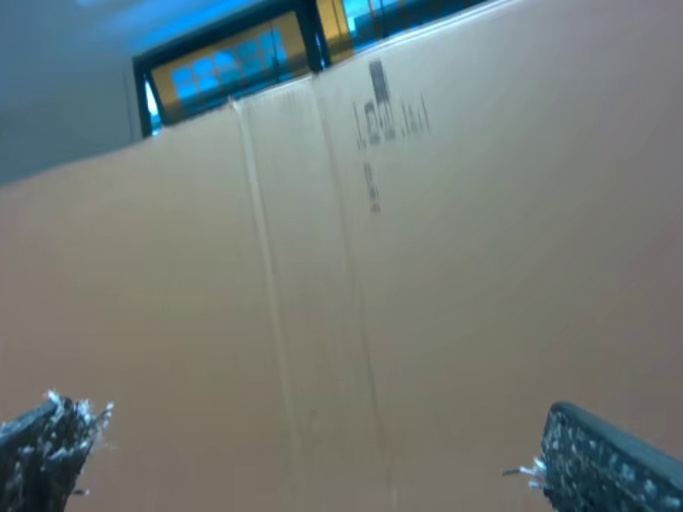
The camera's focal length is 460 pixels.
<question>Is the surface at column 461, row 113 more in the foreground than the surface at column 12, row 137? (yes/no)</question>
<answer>yes</answer>
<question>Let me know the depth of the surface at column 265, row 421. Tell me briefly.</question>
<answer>Roughly 28.3 inches.</answer>
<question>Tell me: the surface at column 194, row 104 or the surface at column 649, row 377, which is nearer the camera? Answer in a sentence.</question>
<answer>It looks like the surface at column 649, row 377 is nearer.</answer>
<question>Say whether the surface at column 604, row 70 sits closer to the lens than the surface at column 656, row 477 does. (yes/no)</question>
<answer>no</answer>
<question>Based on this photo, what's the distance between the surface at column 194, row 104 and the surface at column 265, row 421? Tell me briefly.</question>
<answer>About 62.2 inches apart.</answer>
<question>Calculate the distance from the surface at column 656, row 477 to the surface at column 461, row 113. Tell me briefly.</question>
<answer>Around 25.6 inches.</answer>
